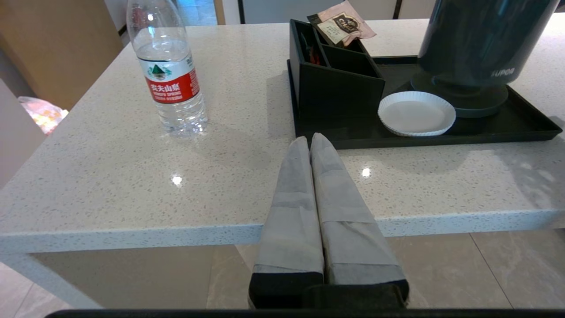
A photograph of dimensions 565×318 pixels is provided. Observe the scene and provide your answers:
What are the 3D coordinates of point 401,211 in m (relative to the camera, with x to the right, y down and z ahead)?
(0.131, 0.052, 0.311)

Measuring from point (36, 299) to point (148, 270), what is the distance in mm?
913

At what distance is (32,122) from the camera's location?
159.2 cm

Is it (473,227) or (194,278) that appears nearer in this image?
(473,227)

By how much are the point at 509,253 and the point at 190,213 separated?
1.39 m

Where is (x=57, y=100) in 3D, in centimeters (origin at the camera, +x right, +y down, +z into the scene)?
(-151.5, -42.8, 192.4)

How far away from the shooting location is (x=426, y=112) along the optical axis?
424 millimetres

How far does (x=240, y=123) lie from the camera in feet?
1.42

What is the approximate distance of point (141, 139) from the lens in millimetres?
410

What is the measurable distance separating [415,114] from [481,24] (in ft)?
0.43

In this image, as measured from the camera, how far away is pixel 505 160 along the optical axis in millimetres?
363

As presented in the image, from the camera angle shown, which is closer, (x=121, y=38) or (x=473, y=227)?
(x=473, y=227)

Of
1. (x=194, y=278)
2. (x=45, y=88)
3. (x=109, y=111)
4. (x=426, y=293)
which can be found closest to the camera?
(x=109, y=111)

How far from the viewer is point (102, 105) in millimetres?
476

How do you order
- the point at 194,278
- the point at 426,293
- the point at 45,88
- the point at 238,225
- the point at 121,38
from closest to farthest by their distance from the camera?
the point at 238,225
the point at 194,278
the point at 426,293
the point at 45,88
the point at 121,38

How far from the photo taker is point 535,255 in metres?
1.17

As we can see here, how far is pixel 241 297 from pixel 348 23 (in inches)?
38.94

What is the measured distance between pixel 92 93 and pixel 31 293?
1.13 meters

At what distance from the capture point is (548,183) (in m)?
0.34

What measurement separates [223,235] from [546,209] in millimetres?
355

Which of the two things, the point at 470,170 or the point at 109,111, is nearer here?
the point at 470,170

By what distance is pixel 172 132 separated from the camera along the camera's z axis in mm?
407

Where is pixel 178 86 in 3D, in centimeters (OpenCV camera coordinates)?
(-12.6, -9.4, 34.8)
